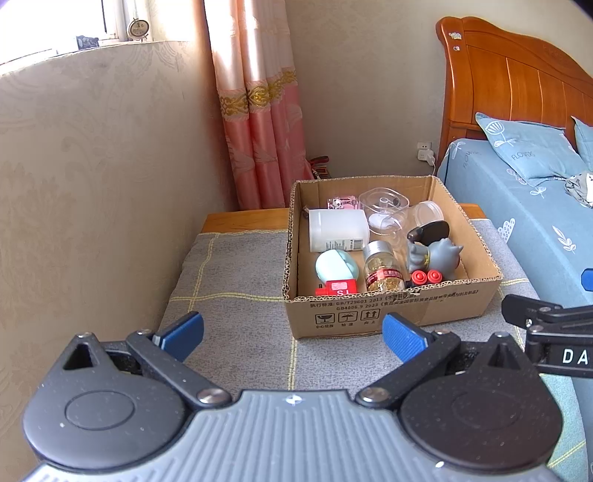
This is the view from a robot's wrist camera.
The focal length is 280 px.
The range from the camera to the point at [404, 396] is 6.0 cm.
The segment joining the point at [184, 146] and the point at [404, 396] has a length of 52.9 cm.
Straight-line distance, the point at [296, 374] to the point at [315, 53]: 125.0 cm.
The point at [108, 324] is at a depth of 25.1 cm.
